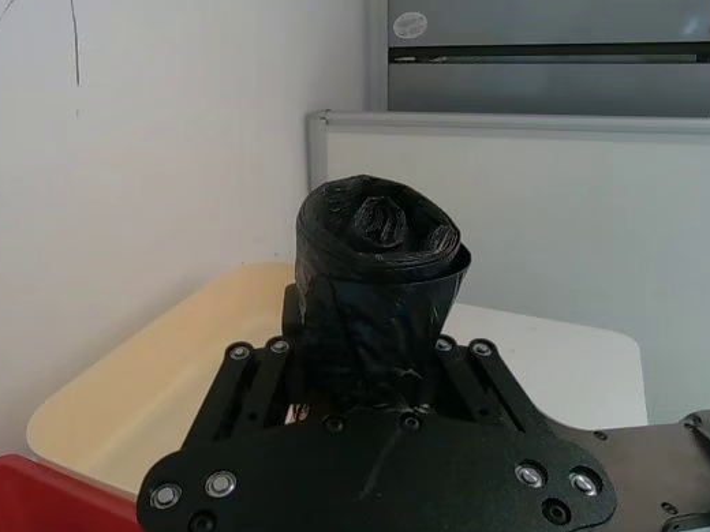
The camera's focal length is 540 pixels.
Check which of pixel 301,201 and pixel 172,160 is farther from the camera.

That would be pixel 301,201.

What distance separates pixel 139,120 from the camera? Give it in cm.

I'd say 55.1 centimeters.

camera to pixel 658,231 distance pls
Give it in cm.

73.8 centimeters or so.

When you look at this picture and think about how far things are from the camera, which would you say is nearer, pixel 370,89 or pixel 17,228?

pixel 17,228

Tell me if pixel 546,97 is nearer to the camera than 200 centimeters.

yes

Estimate, in the real 3D scene, the distance from pixel 139,120 to pixel 658,231. Give it in cm.

It's about 67.5 centimeters.

